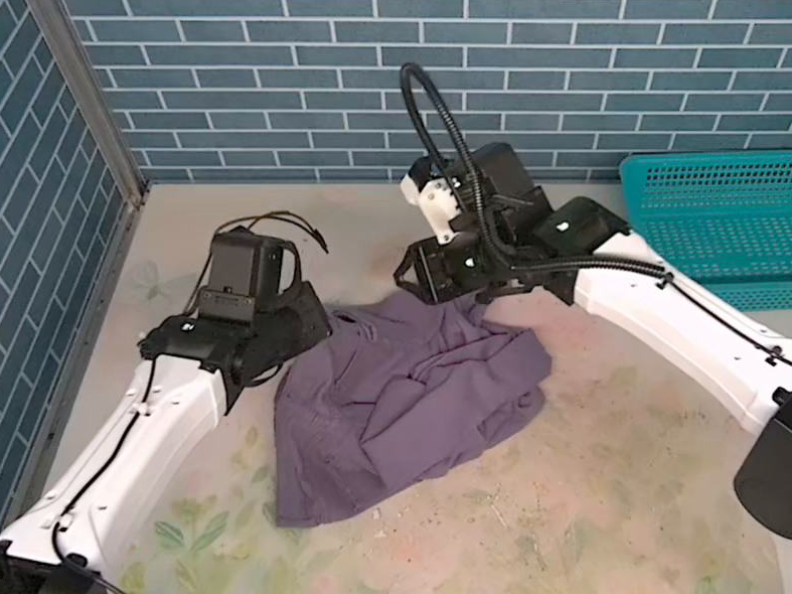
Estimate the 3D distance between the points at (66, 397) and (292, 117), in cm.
51.8
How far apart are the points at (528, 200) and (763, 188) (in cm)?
66.2
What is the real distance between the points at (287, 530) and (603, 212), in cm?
54.2
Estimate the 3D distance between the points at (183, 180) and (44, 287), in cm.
32.8
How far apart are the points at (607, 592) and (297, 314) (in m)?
0.466
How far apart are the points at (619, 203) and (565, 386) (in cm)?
32.2
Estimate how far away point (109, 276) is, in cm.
117.5
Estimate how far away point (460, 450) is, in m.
0.890
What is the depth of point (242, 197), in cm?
122.4
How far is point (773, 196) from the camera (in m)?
1.184
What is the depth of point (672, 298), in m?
0.568
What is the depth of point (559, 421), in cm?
96.2
